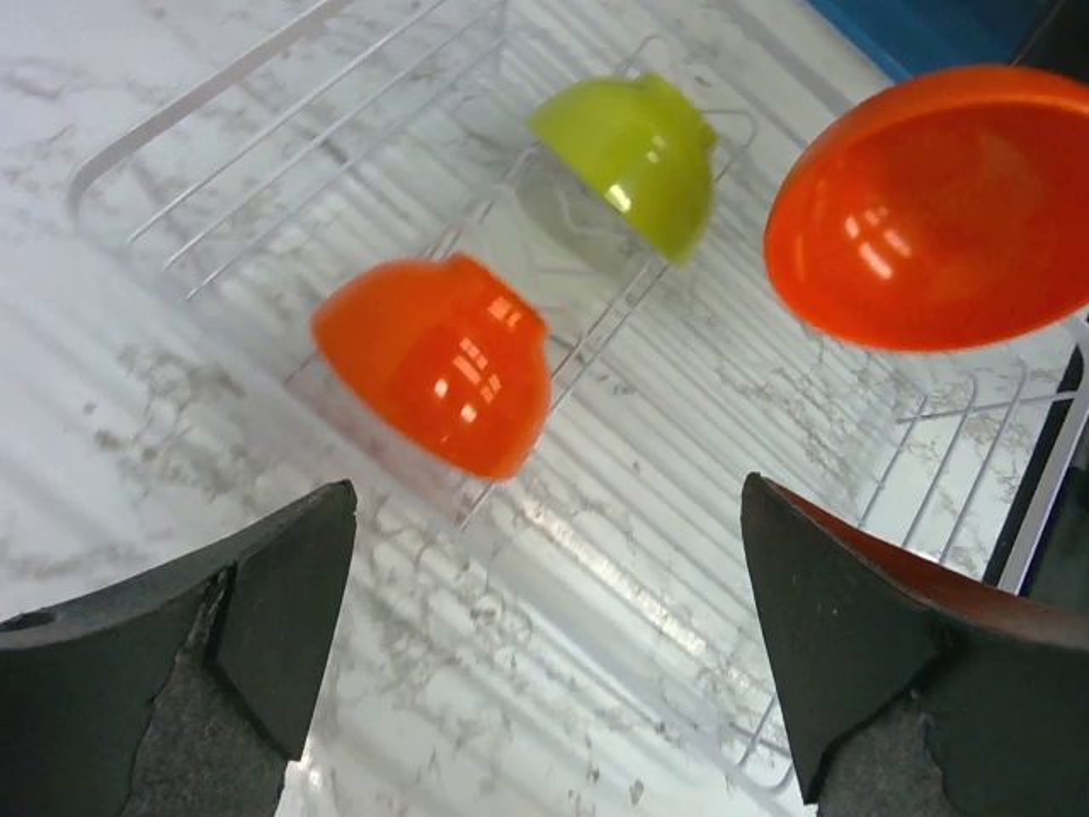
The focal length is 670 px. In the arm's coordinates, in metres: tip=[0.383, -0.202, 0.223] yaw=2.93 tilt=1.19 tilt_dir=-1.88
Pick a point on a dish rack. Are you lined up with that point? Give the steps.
Dish rack: at (346, 148)
Going straight down, the gripper lands at: (451, 564)
Offset right in the picture ≈ -0.073 m
Offset up in the picture ≈ 0.233 m
Picture right, in the arm's axes = (cos(yaw), sin(yaw)) = (cos(2.93), sin(2.93)) = (-0.978, 0.210)
Picture up, in the arm's axes = (-sin(yaw), cos(yaw)) = (-0.210, -0.978)
Move = offset right × picture right + offset up × picture up = -0.073 × (-0.978, 0.210) + 0.233 × (-0.210, -0.978) = (0.022, -0.243) m
Target = tip + move = (0.383, -0.202) + (0.022, -0.243) = (0.405, -0.445) m
Length of the move = √(0.022² + (-0.243)²) = 0.244 m
Lined up (within 0.02 m)? 0.244 ≥ 0.02, so no
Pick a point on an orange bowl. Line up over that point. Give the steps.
Orange bowl: at (928, 220)
Going straight down, the gripper lands at: (451, 564)
Offset right in the picture ≈ 0.153 m
Offset up in the picture ≈ 0.114 m
Picture right, in the arm's axes = (cos(yaw), sin(yaw)) = (cos(2.93), sin(2.93)) = (-0.978, 0.210)
Picture up, in the arm's axes = (-sin(yaw), cos(yaw)) = (-0.210, -0.978)
Move = offset right × picture right + offset up × picture up = 0.153 × (-0.978, 0.210) + 0.114 × (-0.210, -0.978) = (-0.174, -0.079) m
Target = tip + move = (0.383, -0.202) + (-0.174, -0.079) = (0.209, -0.281) m
Length of the move = √((-0.174)² + (-0.079)²) = 0.191 m
Lined up before the move (within 0.02 m)? 0.191 ≥ 0.02, so no
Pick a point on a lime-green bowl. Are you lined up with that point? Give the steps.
Lime-green bowl: at (633, 137)
Going straight down, the gripper lands at: (451, 564)
Offset right in the picture ≈ 0.063 m
Offset up in the picture ≈ 0.182 m
Picture right, in the arm's axes = (cos(yaw), sin(yaw)) = (cos(2.93), sin(2.93)) = (-0.978, 0.210)
Picture up, in the arm's axes = (-sin(yaw), cos(yaw)) = (-0.210, -0.978)
Move = offset right × picture right + offset up × picture up = 0.063 × (-0.978, 0.210) + 0.182 × (-0.210, -0.978) = (-0.100, -0.165) m
Target = tip + move = (0.383, -0.202) + (-0.100, -0.165) = (0.283, -0.367) m
Length of the move = √((-0.100)² + (-0.165)²) = 0.193 m
Lined up (within 0.02 m)? 0.193 ≥ 0.02, so no
